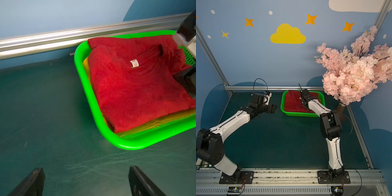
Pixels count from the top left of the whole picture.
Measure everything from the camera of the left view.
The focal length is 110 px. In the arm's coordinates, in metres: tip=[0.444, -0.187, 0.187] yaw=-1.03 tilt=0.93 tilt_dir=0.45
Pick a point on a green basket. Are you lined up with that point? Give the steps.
Green basket: at (135, 145)
Going straight down, the gripper lands at: (79, 160)
Gap right in the image ≈ 0.093 m
Gap up in the image ≈ 0.021 m
Image right, in the arm's axes = (cos(yaw), sin(yaw)) = (cos(-1.03), sin(-1.03)) = (0.515, -0.857)
Image up, in the arm's axes = (-sin(yaw), cos(yaw)) = (0.857, 0.515)
Move = gap right × image right + gap up × image up = 0.093 × (0.515, -0.857) + 0.021 × (0.857, 0.515) = (0.066, -0.069) m
Goal = tip + move = (0.444, -0.187) + (0.066, -0.069) = (0.510, -0.256) m
Length of the move = √(0.066² + (-0.069)²) = 0.095 m
Lined up (within 0.02 m)? 0.095 ≥ 0.02, so no
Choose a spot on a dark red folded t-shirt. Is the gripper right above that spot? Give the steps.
Dark red folded t-shirt: at (127, 91)
Going straight down, the gripper lands at: (79, 160)
Gap right in the image ≈ 0.113 m
Gap up in the image ≈ 0.140 m
Image right, in the arm's axes = (cos(yaw), sin(yaw)) = (cos(-1.03), sin(-1.03)) = (0.515, -0.857)
Image up, in the arm's axes = (-sin(yaw), cos(yaw)) = (0.857, 0.515)
Move = gap right × image right + gap up × image up = 0.113 × (0.515, -0.857) + 0.140 × (0.857, 0.515) = (0.178, -0.025) m
Goal = tip + move = (0.444, -0.187) + (0.178, -0.025) = (0.622, -0.212) m
Length of the move = √(0.178² + (-0.025)²) = 0.180 m
Lined up (within 0.02 m)? 0.180 ≥ 0.02, so no
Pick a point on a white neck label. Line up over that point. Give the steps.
White neck label: at (134, 63)
Going straight down, the gripper lands at: (79, 160)
Gap right in the image ≈ 0.148 m
Gap up in the image ≈ 0.225 m
Image right, in the arm's axes = (cos(yaw), sin(yaw)) = (cos(-1.03), sin(-1.03)) = (0.515, -0.857)
Image up, in the arm's axes = (-sin(yaw), cos(yaw)) = (0.857, 0.515)
Move = gap right × image right + gap up × image up = 0.148 × (0.515, -0.857) + 0.225 × (0.857, 0.515) = (0.269, -0.011) m
Goal = tip + move = (0.444, -0.187) + (0.269, -0.011) = (0.713, -0.198) m
Length of the move = √(0.269² + (-0.011)²) = 0.269 m
Already lined up (within 0.02 m)? 0.269 ≥ 0.02, so no
